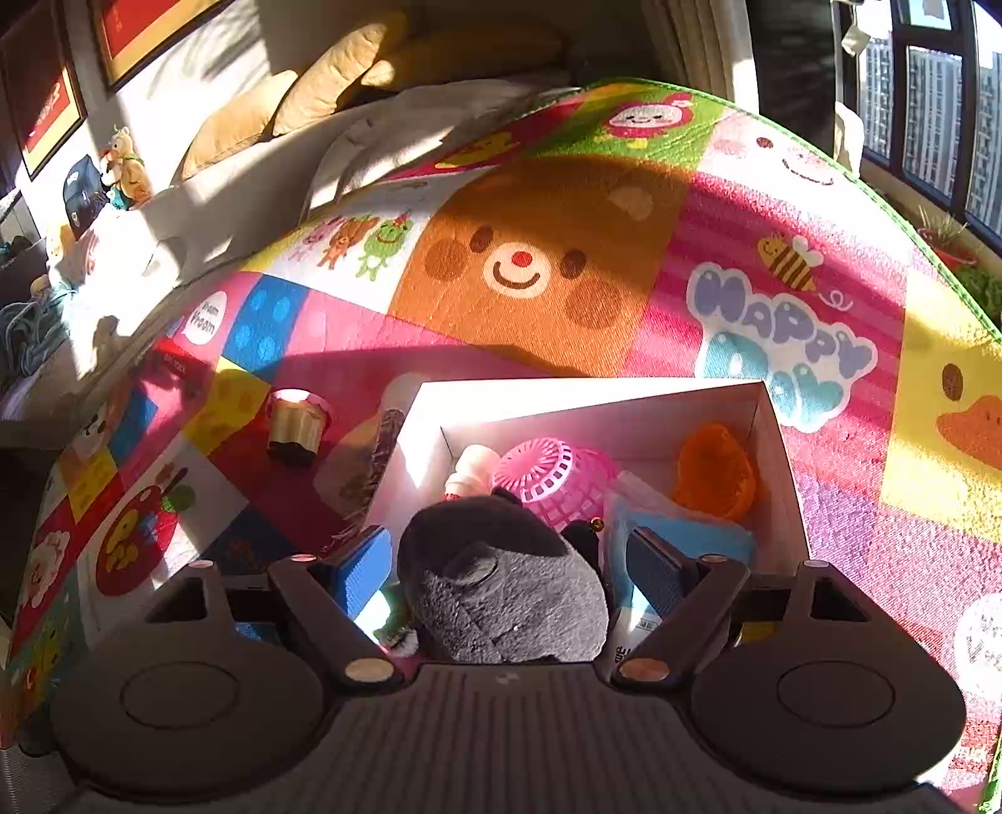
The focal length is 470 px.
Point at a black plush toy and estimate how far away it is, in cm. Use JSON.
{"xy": [499, 589], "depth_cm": 14.3}
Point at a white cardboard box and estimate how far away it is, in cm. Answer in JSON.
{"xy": [638, 422], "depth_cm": 25.7}
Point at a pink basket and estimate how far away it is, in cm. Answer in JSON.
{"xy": [555, 479], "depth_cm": 23.4}
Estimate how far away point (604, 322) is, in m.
0.309
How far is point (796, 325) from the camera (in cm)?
27.3
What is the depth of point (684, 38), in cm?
50.0
